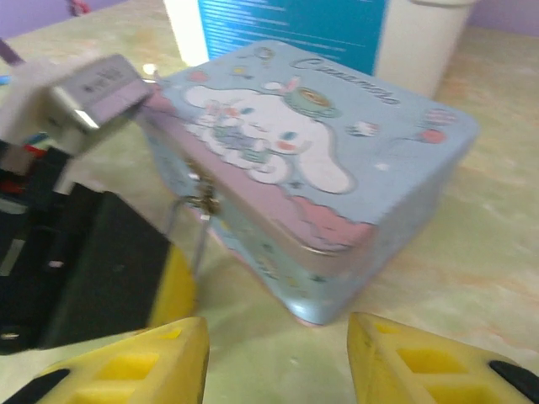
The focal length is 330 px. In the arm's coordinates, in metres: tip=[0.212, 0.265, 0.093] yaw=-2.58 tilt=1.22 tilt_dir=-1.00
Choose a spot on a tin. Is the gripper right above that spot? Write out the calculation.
Tin: at (328, 162)
Where the gripper would land: below the image
Error right in the image ~ 0.025 m
Error up in the image ~ 0.086 m
Image right, in the arm's axes = (cos(yaw), sin(yaw)) = (cos(-2.58), sin(-2.58)) = (-0.846, -0.533)
Image up, in the arm's axes = (-sin(yaw), cos(yaw)) = (0.533, -0.846)
Move = error right * image right + error up * image up = 0.025 * (-0.846, -0.533) + 0.086 * (0.533, -0.846) = (0.025, -0.086) m
Goal = tip + move = (0.212, 0.265) + (0.025, -0.086) = (0.237, 0.179) m
Length of the move = sqrt(0.025**2 + (-0.086)**2) = 0.090 m
Lined up (within 0.02 m)? 0.090 >= 0.02, so no
